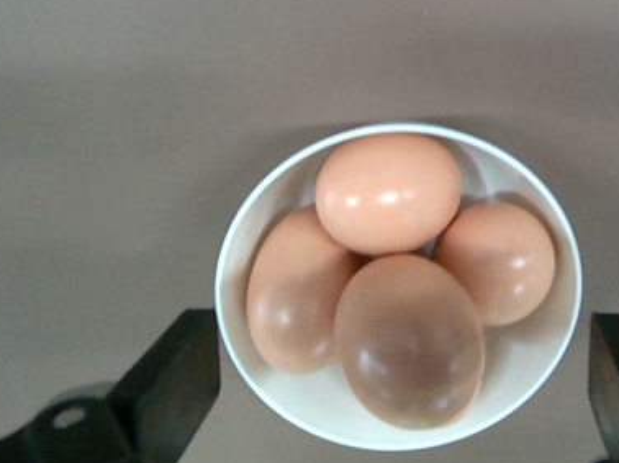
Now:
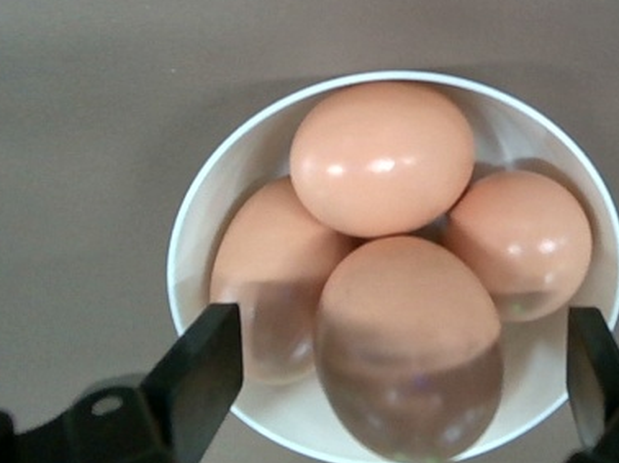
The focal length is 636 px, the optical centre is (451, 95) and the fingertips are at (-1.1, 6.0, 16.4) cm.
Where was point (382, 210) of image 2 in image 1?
[387, 233]
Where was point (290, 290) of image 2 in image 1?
[313, 298]
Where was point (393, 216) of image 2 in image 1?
[396, 238]
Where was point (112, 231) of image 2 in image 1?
[160, 252]
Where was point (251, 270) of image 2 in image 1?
[280, 283]
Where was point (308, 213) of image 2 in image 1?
[329, 236]
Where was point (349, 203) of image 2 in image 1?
[362, 228]
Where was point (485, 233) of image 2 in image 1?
[469, 252]
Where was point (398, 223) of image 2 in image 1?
[400, 243]
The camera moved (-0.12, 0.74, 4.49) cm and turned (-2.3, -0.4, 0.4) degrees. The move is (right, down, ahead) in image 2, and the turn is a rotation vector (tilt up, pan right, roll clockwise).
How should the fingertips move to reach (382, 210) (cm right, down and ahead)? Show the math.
In image 1: (387, 233)
Lens distortion: small
Without the rotation = (387, 233) rotated by (2.3, 0.4, -0.4) degrees = (393, 207)
Parallax in x = 393 - 382 = 11 px
Pixels from centre = 393 - 451 = -58 px
Depth = (focal length * move right - pixels from centre * move ahead) / parallax = (636 * (-0.12) - (-58) * 4.49) / 11 = (-76.32 - (-260.42)) / 11 = 184.1 / 11 = 16.7 cm
Right of the camera = (x - centre x) * depth / focal length = (382 - 451) * 16.7 / 636 = -1.8 cm
Down from the camera = (y - centre y) * depth / focal length = (210 - 95) * 16.7 / 636 = 3.0 cm
From the fingertips = (right, down, depth) - fingertips = (-1.8, 3.0, 16.7) - (-1.1, 6.0, 16.4) = (-0.7, -3.0, 0.3) cm
Would closing now pinch that exact spot? no
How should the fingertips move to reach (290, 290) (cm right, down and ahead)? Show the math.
In image 1: (313, 298)
Lens distortion: small
Without the rotation = (313, 298) rotated by (2.3, 0.4, -0.4) degrees = (321, 271)
Parallax in x = 321 - 290 = 31 px
Pixels from centre = 321 - 451 = -130 px
Depth = (focal length * move right - pixels from centre * move ahead) / parallax = (636 * (-0.12) - (-130) * 4.49) / 31 = (-76.32 - (-583.7)) / 31 = 507.38 / 31 = 16.4 cm
Right of the camera = (x - centre x) * depth / focal length = (290 - 451) * 16.4 / 636 = -4.2 cm
Down from the camera = (y - centre y) * depth / focal length = (290 - 95) * 16.4 / 636 = 5.0 cm
From the fingertips = (right, down, depth) - fingertips = (-4.2, 5.0, 16.4) - (-1.1, 6.0, 16.4) = (-3.1, -1.0, 0.0) cm
Would closing now pinch that exact spot? maybe
